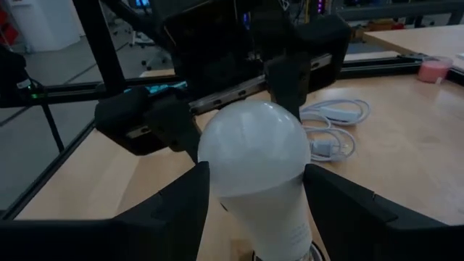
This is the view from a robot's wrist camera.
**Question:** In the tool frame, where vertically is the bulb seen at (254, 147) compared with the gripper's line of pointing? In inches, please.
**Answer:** 0.5 in up

